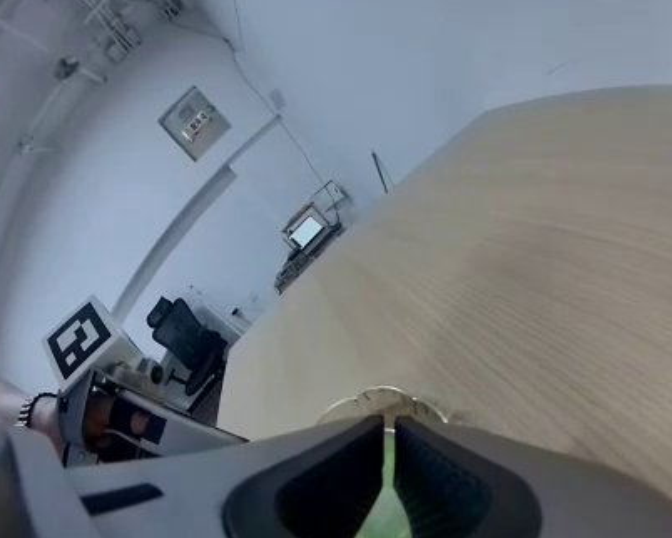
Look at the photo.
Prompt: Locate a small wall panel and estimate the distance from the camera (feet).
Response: 191,122, 6.9 feet

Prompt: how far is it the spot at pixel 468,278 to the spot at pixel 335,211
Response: Measured in 3D, the distance from the spot at pixel 468,278 to the spot at pixel 335,211 is 8.2 feet.

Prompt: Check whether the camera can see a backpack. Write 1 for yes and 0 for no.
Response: 0

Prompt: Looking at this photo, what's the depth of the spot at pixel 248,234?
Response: Relative to the camera, the spot at pixel 248,234 sits at a depth of 8.5 feet.

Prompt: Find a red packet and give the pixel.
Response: The camera can't see the red packet from here.

